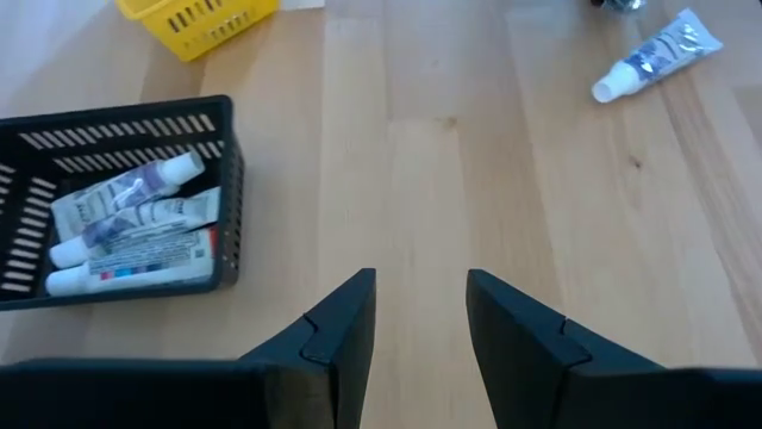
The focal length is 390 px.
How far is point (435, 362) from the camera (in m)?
0.21
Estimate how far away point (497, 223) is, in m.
0.24
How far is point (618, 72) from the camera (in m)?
0.25
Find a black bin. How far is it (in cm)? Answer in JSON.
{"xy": [69, 149], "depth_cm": 24.1}
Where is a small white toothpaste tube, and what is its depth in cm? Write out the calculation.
Position in the image: (162, 218)
Edges: (130, 208), (141, 242)
Size in the image = √((141 - 130)² + (242 - 208)²) = 36 px
Actual size ≈ 2.2 cm
Distance = focal length · actual size / size in the image = 390 · 2.2 / 36 = 23.8 cm
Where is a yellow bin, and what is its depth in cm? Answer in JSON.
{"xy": [192, 24], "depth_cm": 27.1}
